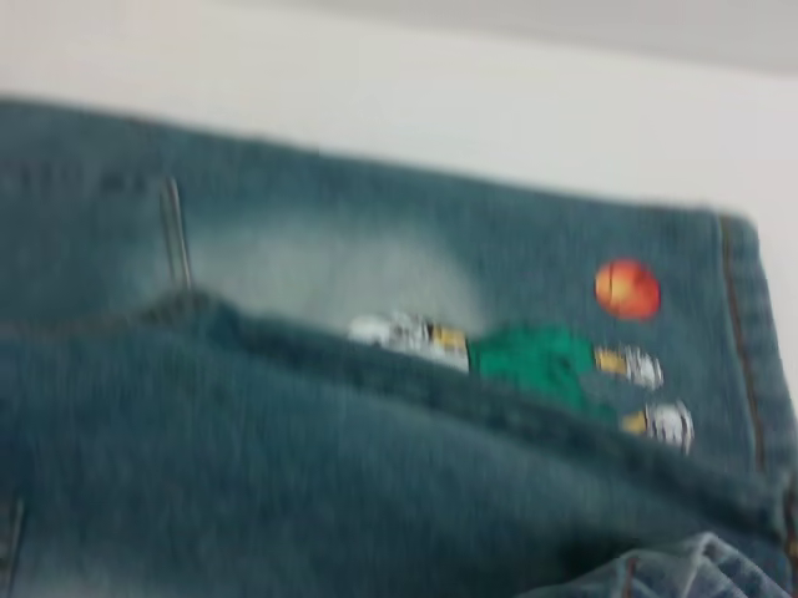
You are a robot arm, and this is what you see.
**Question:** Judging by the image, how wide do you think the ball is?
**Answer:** about 2.7 centimetres

